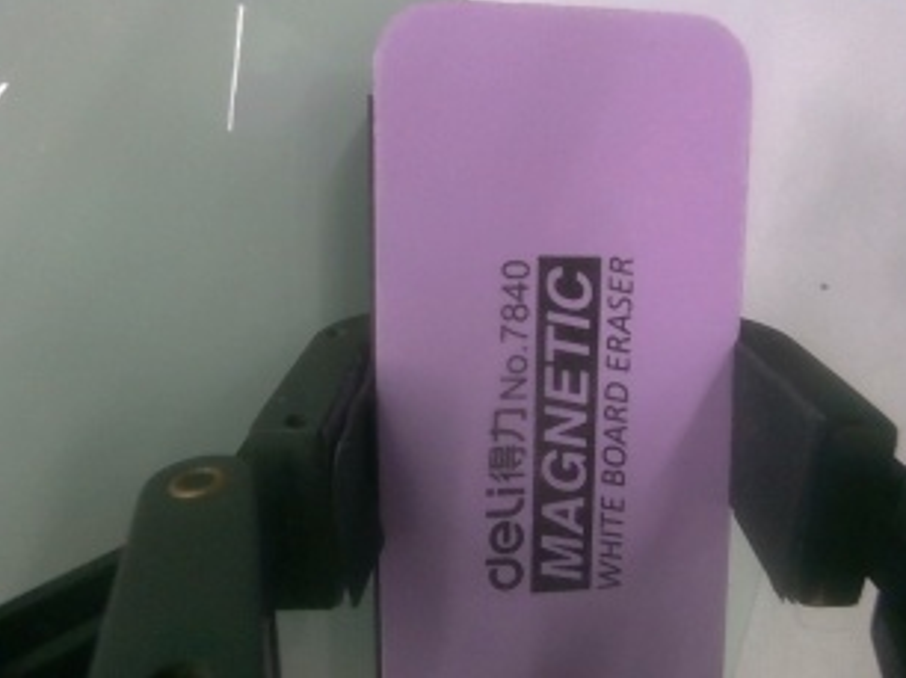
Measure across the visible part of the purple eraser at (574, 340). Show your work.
Real size ~ 4.7 cm
Endpoints: (377, 340), (732, 340)
Size in the image = 732 - 377 = 355 px
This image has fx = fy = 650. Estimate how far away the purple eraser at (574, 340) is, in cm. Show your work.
Depth = focal length * real size / size in the image = 650 * 4.7 / 355 = 8.6 cm
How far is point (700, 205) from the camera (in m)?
0.083
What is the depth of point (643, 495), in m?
0.085
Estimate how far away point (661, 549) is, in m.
0.086
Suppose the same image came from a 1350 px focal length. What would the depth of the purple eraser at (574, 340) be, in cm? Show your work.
Depth = focal length * real size / size in the image = 1350 * 4.7 / 355 = 17.9 cm
